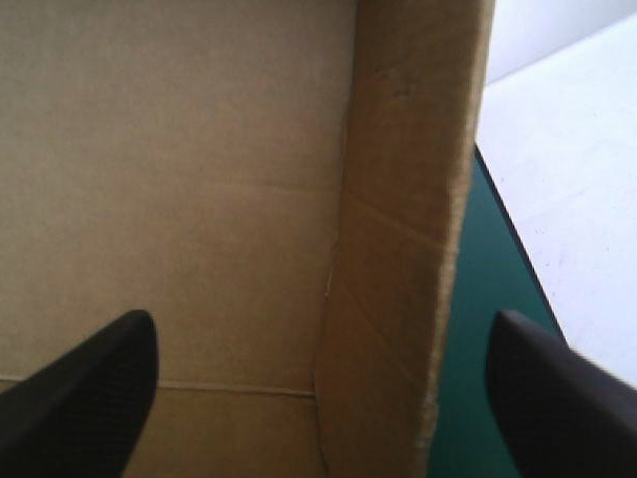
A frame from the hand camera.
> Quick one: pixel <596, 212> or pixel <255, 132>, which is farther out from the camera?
Pixel <596, 212>
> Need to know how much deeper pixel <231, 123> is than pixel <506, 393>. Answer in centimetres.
8 centimetres
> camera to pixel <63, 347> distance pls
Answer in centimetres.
20 centimetres
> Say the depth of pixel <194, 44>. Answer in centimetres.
19 centimetres
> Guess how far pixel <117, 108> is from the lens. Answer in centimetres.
19 centimetres
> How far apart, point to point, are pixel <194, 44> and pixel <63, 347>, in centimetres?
12 centimetres
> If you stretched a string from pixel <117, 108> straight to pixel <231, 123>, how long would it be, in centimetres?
4 centimetres
